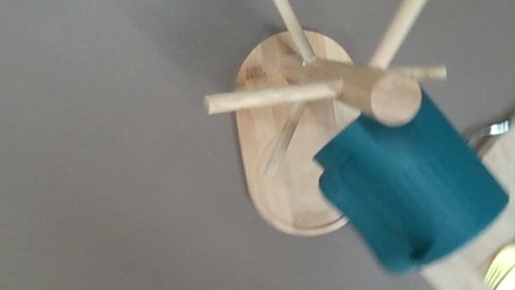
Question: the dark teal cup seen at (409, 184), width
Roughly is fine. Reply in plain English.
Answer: The real-world width of the dark teal cup seen at (409, 184) is close to 8 cm.

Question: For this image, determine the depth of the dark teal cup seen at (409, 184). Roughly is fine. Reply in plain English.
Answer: The distance between the lens and the dark teal cup seen at (409, 184) is 27 cm.

